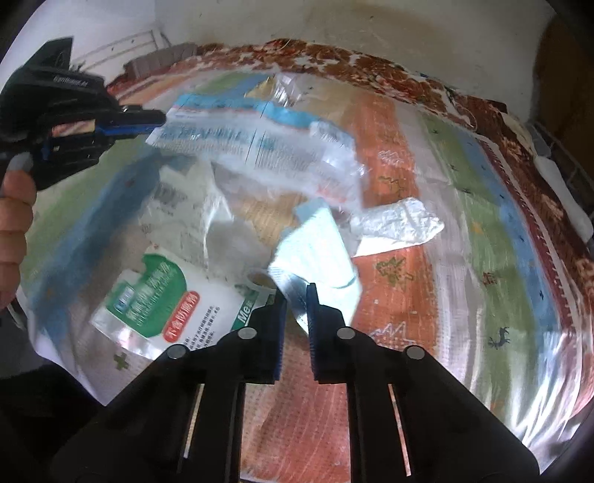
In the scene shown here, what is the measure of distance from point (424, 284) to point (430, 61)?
3.460ft

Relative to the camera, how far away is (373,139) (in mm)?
357

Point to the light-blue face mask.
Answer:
(319,256)

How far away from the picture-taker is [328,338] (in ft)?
0.260

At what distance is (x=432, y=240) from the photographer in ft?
0.743

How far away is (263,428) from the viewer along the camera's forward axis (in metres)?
0.108

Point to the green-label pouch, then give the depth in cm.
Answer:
(156, 297), 12.3 cm

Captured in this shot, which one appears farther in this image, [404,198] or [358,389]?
[404,198]

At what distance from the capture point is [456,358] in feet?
0.472

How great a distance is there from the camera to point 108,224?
0.198m

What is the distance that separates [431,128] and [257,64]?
0.656 m

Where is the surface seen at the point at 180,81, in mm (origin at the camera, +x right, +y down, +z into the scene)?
(-377, -509, 562)

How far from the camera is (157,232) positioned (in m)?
0.155

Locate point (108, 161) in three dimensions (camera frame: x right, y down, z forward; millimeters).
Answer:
(-318, -126, 276)

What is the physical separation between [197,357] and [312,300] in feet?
0.183

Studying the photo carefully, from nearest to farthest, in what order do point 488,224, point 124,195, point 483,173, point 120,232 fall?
1. point 120,232
2. point 124,195
3. point 488,224
4. point 483,173

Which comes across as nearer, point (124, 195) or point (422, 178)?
point (124, 195)

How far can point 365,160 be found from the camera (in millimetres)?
308

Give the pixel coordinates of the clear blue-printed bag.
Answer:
(259,148)

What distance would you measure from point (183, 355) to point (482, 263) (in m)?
0.312
